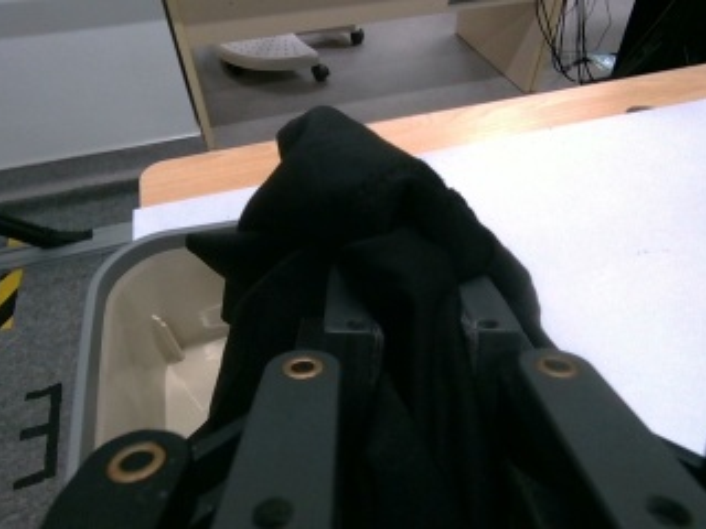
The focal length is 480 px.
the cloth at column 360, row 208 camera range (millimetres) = 97
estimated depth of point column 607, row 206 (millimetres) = 401
